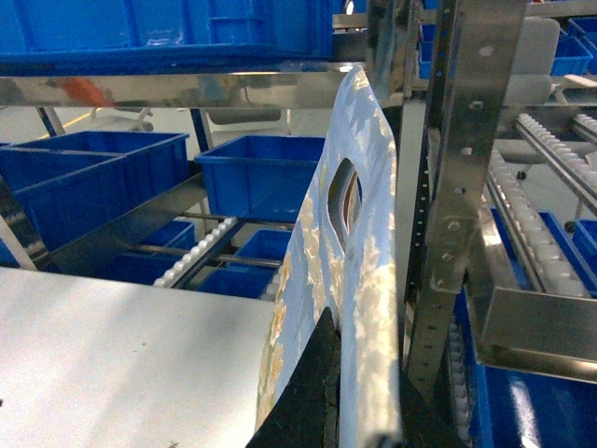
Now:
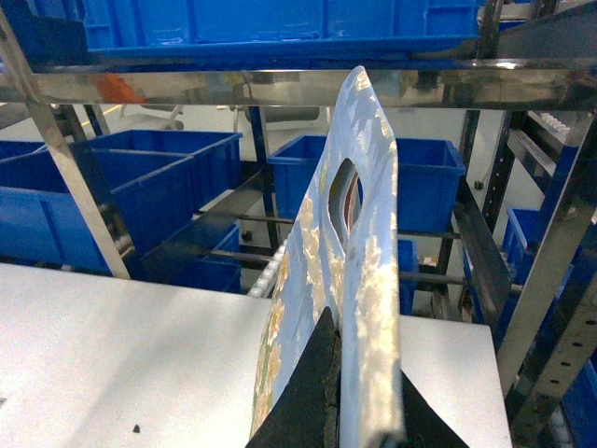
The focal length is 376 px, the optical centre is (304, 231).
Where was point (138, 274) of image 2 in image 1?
[48, 266]
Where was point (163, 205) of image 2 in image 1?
[91, 202]
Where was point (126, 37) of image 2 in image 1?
out of view
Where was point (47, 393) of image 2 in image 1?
out of view
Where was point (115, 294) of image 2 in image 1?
[17, 284]
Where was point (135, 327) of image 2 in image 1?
[28, 314]
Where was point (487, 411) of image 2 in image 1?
hidden
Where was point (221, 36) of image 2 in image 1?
[51, 42]
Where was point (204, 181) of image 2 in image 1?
[143, 179]
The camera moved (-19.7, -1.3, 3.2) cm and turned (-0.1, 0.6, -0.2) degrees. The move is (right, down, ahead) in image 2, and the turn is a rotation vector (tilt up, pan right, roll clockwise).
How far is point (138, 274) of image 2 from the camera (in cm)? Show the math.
Match in image 1: (48, 266)
Lens distortion: small
With the camera's turn undone = (48, 266) rotated by (0.1, -0.6, 0.2) degrees = (42, 265)
Shift in x = 42 - 138 = -96 px
Pixels from centre = 42 - 304 = -262 px
Depth = (focal length · move right - pixels from centre · move ahead) / shift = (376 · (-19.7) - (-262) · 3.2) / (-96) = (-7407.2 - (-838.4)) / (-96) = -6568.8 / (-96) = 68.4 cm
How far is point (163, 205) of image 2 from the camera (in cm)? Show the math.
Match in image 1: (91, 202)
Lens distortion: small
With the camera's turn undone = (91, 202) rotated by (0.1, -0.6, 0.2) degrees = (86, 200)
Shift in x = 86 - 163 = -77 px
Pixels from centre = 86 - 304 = -218 px
Depth = (focal length · move right - pixels from centre · move ahead) / shift = (376 · (-19.7) - (-218) · 3.2) / (-77) = (-7407.2 - (-697.6)) / (-77) = -6709.6 / (-77) = 87.1 cm
